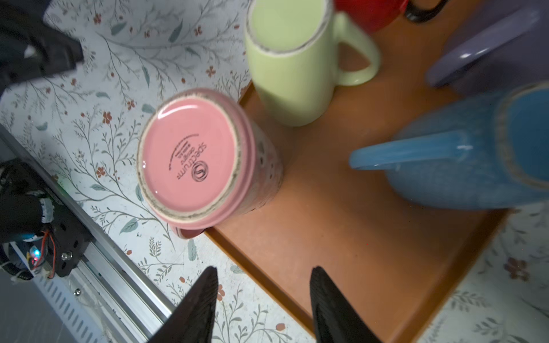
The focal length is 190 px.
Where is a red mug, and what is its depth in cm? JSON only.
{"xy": [371, 11], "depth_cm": 18.7}
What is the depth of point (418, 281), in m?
0.18
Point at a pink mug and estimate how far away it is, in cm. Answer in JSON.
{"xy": [193, 157], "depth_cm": 12.2}
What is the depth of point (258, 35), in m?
0.13
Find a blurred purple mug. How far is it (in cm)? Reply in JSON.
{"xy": [489, 50], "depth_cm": 13.2}
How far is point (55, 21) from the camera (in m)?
0.34
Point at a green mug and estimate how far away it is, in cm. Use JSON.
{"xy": [291, 59], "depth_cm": 12.5}
